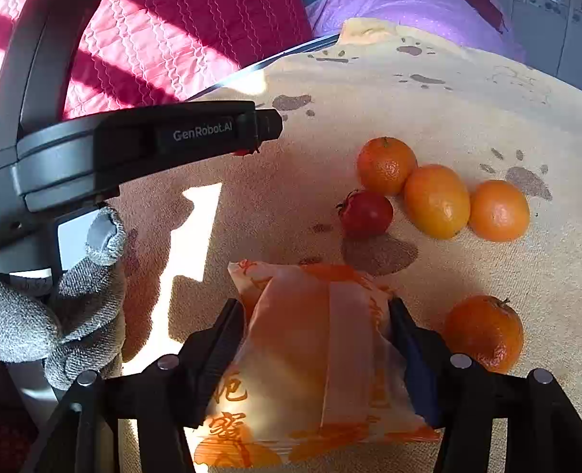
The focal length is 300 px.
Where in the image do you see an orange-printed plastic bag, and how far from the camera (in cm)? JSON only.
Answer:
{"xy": [311, 357], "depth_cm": 8.4}

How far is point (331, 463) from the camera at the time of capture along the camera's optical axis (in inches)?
3.75

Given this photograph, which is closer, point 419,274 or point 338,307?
point 338,307

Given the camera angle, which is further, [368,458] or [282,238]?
[282,238]

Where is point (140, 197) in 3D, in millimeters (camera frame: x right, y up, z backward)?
(-125, 32, -220)

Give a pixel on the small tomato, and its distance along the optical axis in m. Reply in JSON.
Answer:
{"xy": [367, 213], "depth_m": 0.156}

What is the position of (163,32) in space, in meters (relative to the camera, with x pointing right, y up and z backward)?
(-0.394, 0.599, -0.665)

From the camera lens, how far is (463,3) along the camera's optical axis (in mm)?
838

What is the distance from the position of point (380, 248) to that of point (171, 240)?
0.435ft

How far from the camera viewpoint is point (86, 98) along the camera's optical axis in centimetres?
60.3

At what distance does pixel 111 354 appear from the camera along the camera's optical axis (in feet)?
0.341

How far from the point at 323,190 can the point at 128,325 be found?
0.153m

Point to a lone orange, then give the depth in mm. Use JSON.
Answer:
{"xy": [483, 332], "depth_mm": 92}

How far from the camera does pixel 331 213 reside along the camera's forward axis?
185 millimetres

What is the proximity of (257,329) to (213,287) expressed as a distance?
0.248ft

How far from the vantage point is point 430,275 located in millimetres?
147

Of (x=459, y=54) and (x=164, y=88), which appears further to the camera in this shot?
(x=164, y=88)

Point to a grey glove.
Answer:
[28,319]

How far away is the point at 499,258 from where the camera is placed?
0.144 m

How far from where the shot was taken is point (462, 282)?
0.462 feet

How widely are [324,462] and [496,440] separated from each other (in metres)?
0.079
